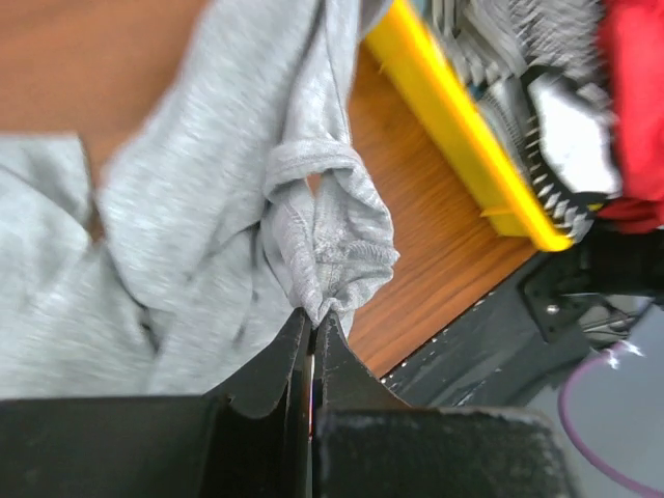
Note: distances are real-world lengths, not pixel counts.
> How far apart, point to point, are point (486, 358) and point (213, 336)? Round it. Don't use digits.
twenty-five centimetres
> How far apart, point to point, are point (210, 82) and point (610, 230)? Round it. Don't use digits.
thirty-eight centimetres
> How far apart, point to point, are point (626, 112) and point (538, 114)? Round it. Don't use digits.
nine centimetres
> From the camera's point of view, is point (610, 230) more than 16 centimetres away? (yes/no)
yes
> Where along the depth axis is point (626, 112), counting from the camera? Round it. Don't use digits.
thirty-two centimetres
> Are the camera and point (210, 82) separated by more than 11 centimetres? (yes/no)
yes
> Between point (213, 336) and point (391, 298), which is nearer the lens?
point (213, 336)
